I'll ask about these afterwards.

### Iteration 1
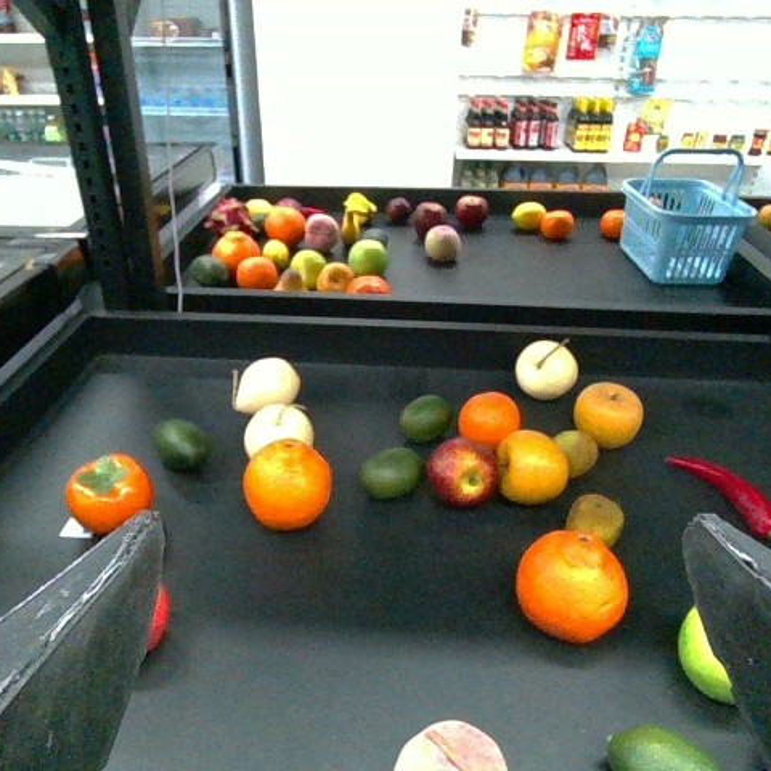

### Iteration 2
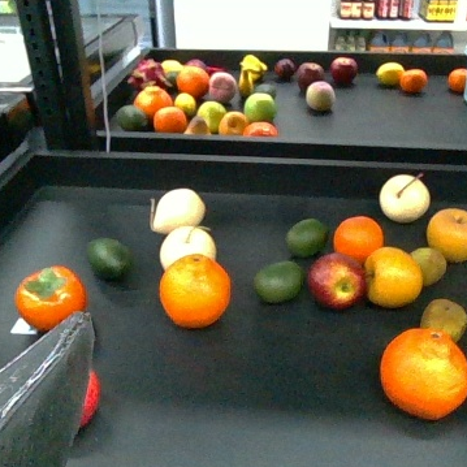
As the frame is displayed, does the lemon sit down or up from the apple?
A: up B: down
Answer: A
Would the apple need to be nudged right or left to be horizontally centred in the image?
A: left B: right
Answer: A
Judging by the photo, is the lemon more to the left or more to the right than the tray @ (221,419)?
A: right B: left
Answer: A
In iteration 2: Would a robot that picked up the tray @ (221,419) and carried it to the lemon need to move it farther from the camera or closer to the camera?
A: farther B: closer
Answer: A
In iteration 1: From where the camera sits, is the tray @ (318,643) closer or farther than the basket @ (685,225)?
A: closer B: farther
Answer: A
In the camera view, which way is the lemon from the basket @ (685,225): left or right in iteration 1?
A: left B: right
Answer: A
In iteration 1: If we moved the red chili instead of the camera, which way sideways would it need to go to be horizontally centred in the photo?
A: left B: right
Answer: A
